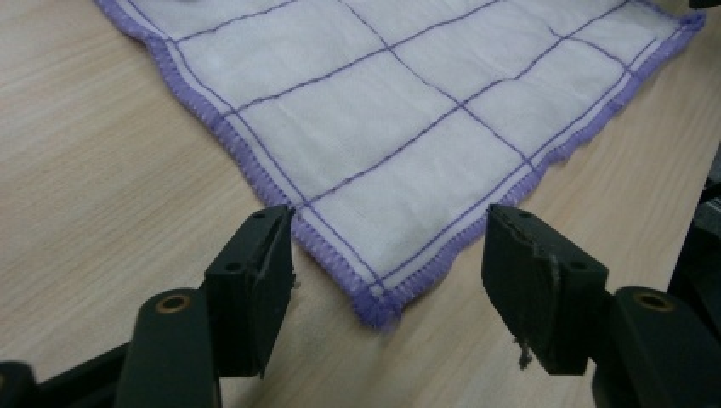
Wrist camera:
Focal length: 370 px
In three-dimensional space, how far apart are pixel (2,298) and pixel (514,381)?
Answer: 144 millimetres
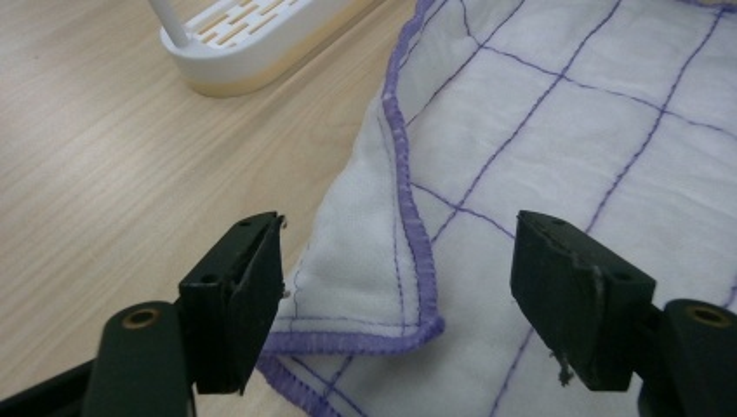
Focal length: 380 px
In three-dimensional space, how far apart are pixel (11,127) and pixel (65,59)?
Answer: 58 millimetres
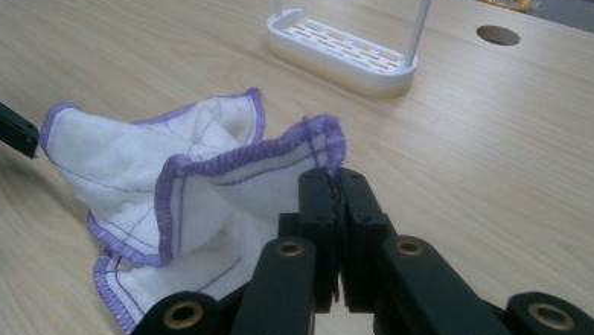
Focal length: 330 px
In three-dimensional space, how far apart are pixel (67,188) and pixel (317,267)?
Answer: 244 millimetres
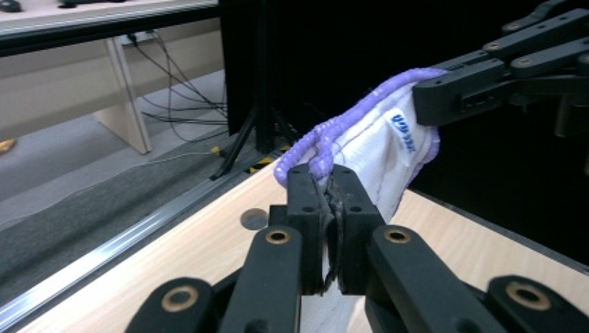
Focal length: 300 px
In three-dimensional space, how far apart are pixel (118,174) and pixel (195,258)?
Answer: 1329 millimetres
